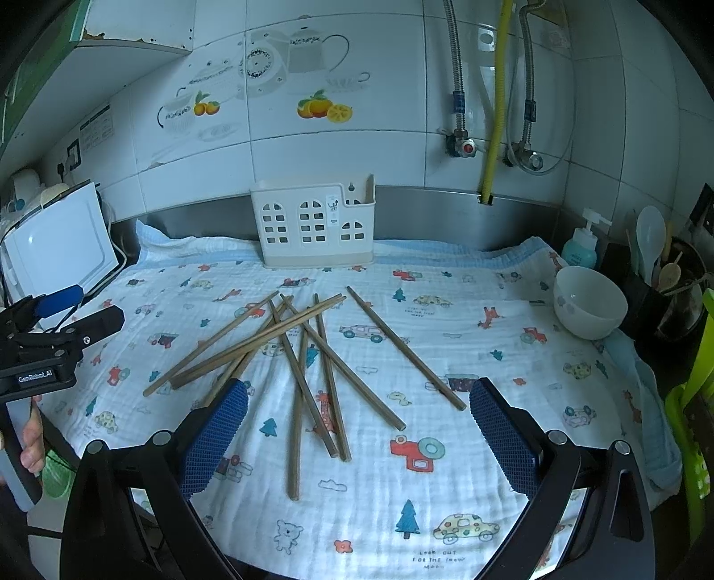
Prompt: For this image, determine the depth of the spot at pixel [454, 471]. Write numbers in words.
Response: Eighteen centimetres.

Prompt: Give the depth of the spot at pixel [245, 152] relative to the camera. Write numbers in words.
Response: Forty-five centimetres.

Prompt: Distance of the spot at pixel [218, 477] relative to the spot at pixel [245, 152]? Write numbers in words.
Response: Fifty-three centimetres.

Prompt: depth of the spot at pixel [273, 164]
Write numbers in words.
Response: Forty-six centimetres.

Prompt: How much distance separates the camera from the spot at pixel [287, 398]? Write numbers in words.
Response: Twenty-five centimetres.

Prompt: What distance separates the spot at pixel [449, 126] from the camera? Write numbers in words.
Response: Forty centimetres.

